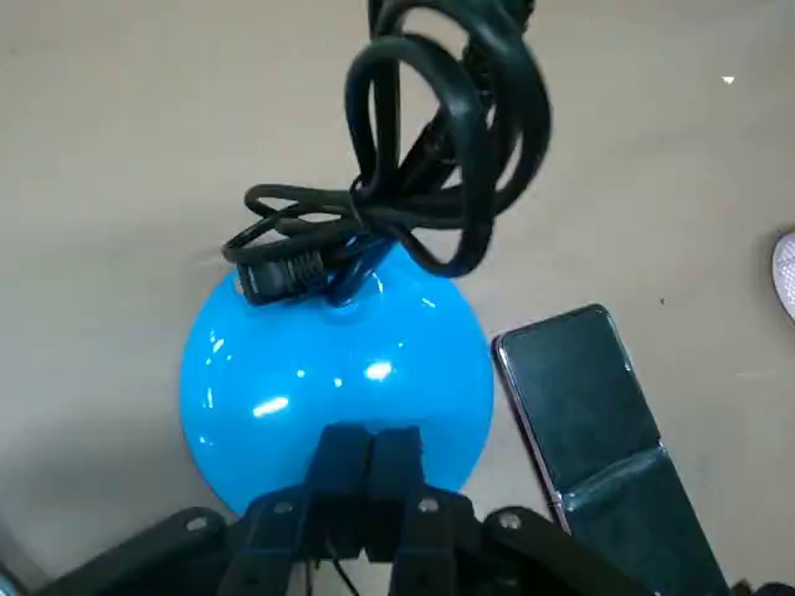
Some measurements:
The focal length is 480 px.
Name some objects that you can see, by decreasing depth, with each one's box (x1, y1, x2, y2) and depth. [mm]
1. black foldable smartphone: [493, 305, 729, 596], 238 mm
2. black coiled power cable: [224, 0, 550, 304], 63 mm

